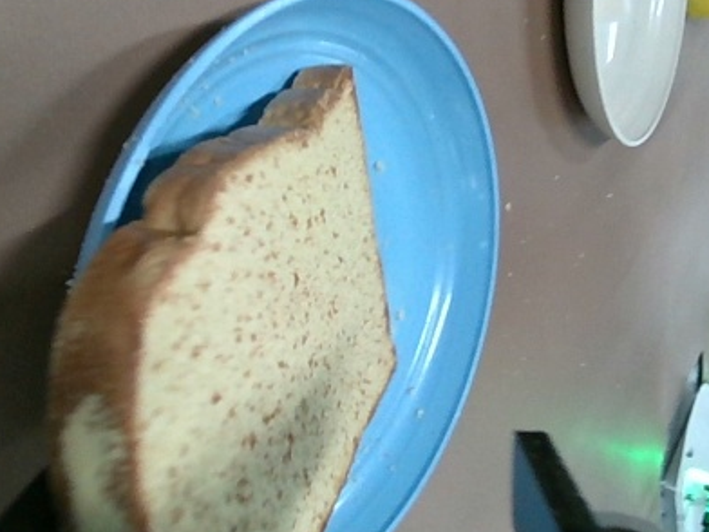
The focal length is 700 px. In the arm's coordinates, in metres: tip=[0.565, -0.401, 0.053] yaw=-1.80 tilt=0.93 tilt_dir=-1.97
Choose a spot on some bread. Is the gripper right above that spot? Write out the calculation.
Bread: pixel (236, 373)
Where the gripper would land: (284, 434)
Gap right in the picture: about -0.015 m
Gap up in the picture: about 0.023 m
Picture right, in the arm's axes = (cos(yaw), sin(yaw)) = (cos(-1.80), sin(-1.80)) = (-0.227, -0.974)
Picture up, in the arm's axes = (-sin(yaw), cos(yaw)) = (0.974, -0.227)
Move = gap right * picture right + gap up * picture up = -0.015 * (-0.227, -0.974) + 0.023 * (0.974, -0.227) = (0.026, 0.009) m
New position = tip + move = (0.565, -0.401) + (0.026, 0.009) = (0.591, -0.392) m
Length of the move = sqrt(0.026^2 + 0.009^2) = 0.028 m
Lined up (within 0.02 m)? 0.028 >= 0.02, so no
